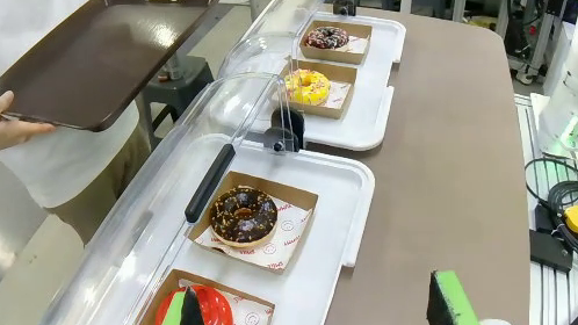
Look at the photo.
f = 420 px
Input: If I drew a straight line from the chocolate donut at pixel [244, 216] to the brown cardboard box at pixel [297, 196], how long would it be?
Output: Close to 8.3 cm.
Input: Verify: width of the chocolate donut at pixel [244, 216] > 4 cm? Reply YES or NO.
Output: YES
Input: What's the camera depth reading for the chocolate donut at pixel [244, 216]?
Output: 56.2 cm or so.
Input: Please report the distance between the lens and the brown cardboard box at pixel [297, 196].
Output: About 59.4 cm from the camera.
